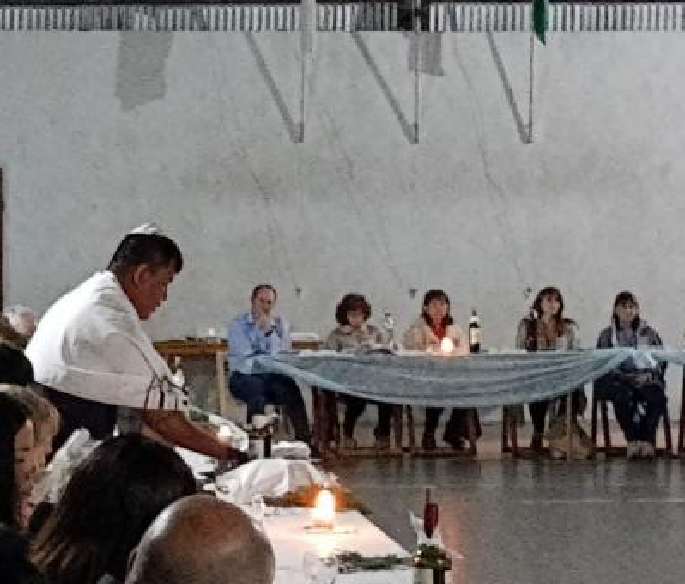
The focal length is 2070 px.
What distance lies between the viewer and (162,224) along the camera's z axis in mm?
16748

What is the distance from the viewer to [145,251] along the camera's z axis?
5998 millimetres

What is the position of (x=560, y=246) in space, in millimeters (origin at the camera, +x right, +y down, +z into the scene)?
(1779, -371, 16975)

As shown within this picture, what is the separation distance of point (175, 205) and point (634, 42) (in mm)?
3976

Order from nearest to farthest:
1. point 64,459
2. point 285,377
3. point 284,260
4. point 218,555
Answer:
point 218,555 → point 64,459 → point 285,377 → point 284,260

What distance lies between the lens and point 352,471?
13078mm

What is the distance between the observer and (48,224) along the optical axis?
16750mm

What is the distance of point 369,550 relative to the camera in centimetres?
530

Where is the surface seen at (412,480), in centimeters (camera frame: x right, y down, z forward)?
(42, 113, 1246)

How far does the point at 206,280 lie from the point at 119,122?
148 cm

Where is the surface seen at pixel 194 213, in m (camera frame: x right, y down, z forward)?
(-1.20, -0.63, 16.77)

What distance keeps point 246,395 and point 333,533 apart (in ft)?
27.8

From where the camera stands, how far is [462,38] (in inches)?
667

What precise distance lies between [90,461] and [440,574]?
679 millimetres

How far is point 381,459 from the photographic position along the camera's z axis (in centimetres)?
1405

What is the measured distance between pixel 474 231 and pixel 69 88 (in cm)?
349

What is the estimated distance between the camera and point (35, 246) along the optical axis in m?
16.7

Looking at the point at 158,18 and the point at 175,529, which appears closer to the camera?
the point at 175,529

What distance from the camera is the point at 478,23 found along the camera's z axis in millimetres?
17330

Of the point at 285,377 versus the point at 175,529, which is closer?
the point at 175,529

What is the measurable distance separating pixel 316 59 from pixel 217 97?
0.87m

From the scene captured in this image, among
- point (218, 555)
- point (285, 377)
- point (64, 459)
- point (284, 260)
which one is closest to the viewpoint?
point (218, 555)
